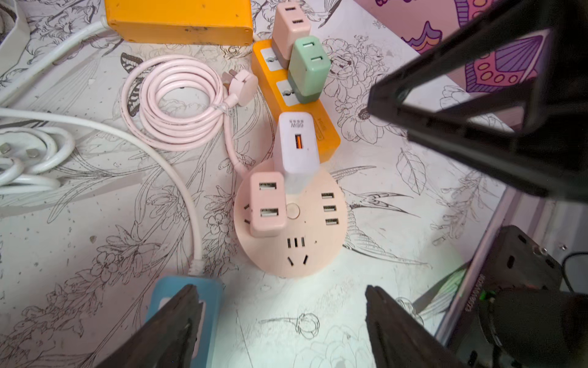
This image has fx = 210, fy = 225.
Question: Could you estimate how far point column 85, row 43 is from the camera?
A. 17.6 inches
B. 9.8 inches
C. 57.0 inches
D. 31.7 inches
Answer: B. 9.8 inches

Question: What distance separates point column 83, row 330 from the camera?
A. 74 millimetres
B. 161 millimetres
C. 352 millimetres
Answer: B. 161 millimetres

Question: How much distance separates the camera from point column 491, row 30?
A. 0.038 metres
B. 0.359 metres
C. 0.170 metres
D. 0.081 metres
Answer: D. 0.081 metres

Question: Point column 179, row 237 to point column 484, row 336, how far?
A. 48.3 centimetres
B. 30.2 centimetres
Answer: B. 30.2 centimetres

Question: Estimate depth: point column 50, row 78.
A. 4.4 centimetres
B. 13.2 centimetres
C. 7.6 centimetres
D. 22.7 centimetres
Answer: D. 22.7 centimetres

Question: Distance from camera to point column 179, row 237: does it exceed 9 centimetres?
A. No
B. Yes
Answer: B. Yes

